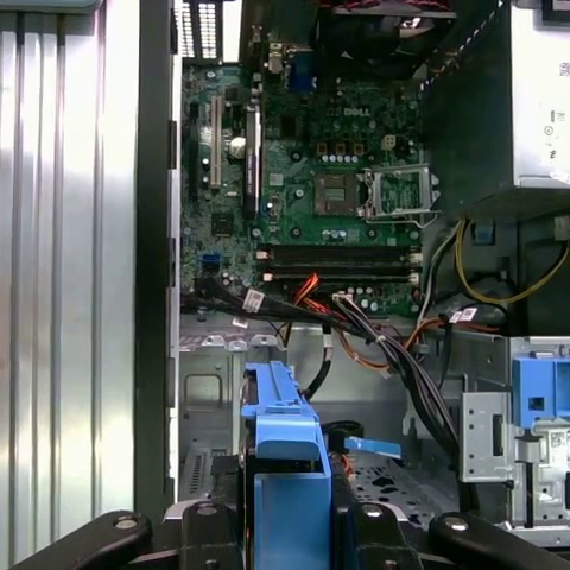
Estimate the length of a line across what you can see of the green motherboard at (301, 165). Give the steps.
Physical size ≈ 19.9 cm
Edges: (296, 288), (305, 86)
Size in pixels = √((305 − 296)² + (288 − 86)²) = 202 px
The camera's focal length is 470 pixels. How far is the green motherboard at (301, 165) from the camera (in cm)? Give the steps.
Distance = focal length × physical size ÷ size in pixels = 470 × 19.9 ÷ 202 = 46.3 cm
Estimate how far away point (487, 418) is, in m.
0.32
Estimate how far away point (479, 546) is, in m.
0.09
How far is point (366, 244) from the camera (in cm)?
46.3
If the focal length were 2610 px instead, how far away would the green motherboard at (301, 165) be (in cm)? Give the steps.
Distance = focal length × physical size ÷ size in pixels = 2610 × 19.9 ÷ 202 = 257.1 cm
